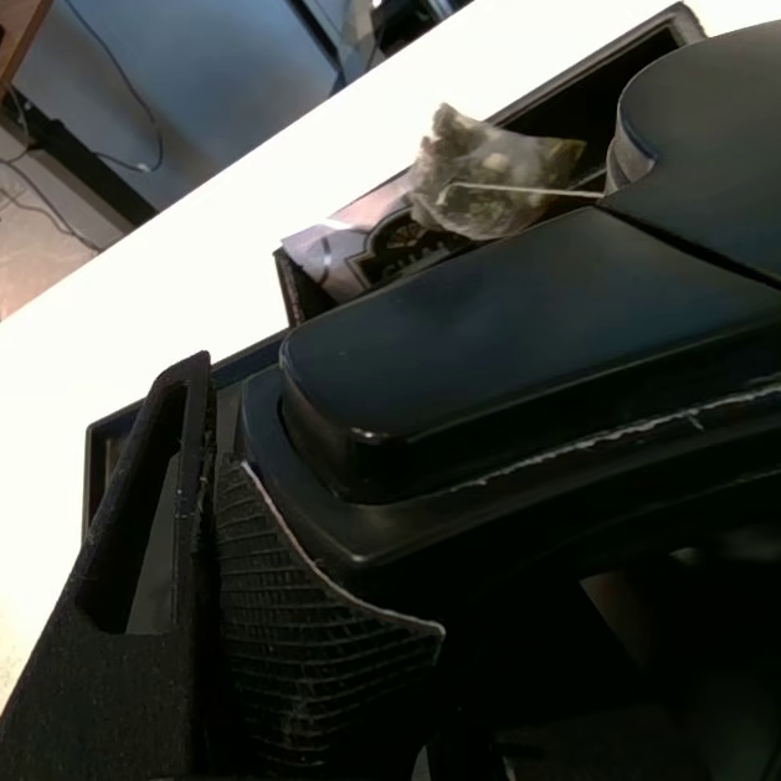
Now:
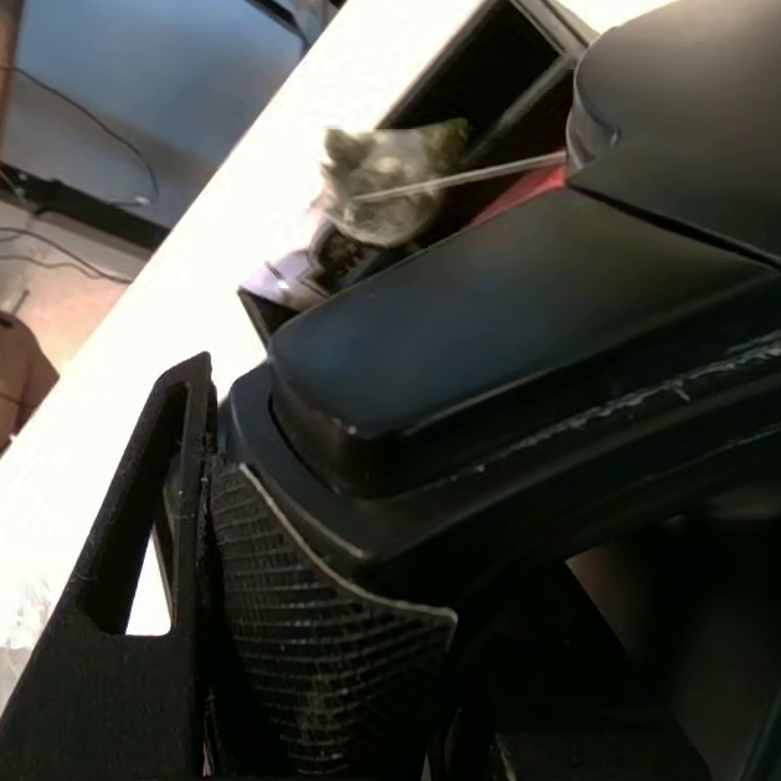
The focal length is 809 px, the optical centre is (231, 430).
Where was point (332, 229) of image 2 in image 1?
[406, 215]
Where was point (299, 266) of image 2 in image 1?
[353, 246]
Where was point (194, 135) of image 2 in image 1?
[204, 126]
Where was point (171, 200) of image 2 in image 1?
[165, 181]
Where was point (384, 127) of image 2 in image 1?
[496, 125]
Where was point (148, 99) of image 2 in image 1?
[172, 77]
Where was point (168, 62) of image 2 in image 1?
[203, 48]
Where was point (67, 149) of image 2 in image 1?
[78, 96]
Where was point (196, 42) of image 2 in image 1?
[237, 39]
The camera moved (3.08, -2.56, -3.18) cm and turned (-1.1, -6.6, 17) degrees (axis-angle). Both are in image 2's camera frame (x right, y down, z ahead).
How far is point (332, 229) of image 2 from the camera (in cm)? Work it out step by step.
Match in image 1: (406, 215)
Lens distortion: small
Corrected for the turn = (406, 215) rotated by (1.1, 6.6, -17) degrees = (430, 135)
Parallax in x = 430 - 332 = 98 px
Pixels from centre = 430 - 231 = 199 px
Depth = (focal length × move right - pixels from centre × move ahead) / parallax = (809 × 3.08 - 199 × (-3.18)) / 98 = (2491.72 - (-632.82)) / 98 = 3124.54 / 98 = 31.9 cm
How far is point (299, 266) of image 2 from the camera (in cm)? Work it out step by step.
Match in image 1: (353, 246)
Lens distortion: small
Corrected for the turn = (353, 246) rotated by (1.1, 6.6, -17) degrees = (386, 184)
Parallax in x = 386 - 299 = 87 px
Pixels from centre = 386 - 231 = 155 px
Depth = (focal length × move right - pixels from centre × move ahead) / parallax = (809 × 3.08 - 155 × (-3.18)) / 87 = (2491.72 - (-492.9)) / 87 = 2984.62 / 87 = 34.3 cm
